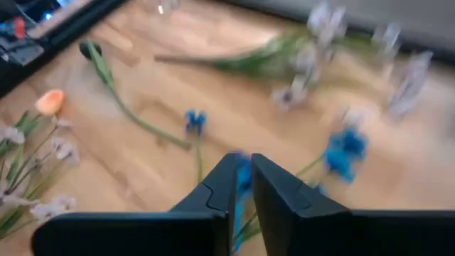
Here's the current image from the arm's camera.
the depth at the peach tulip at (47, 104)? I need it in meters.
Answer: 0.370
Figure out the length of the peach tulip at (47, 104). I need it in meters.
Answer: 0.049
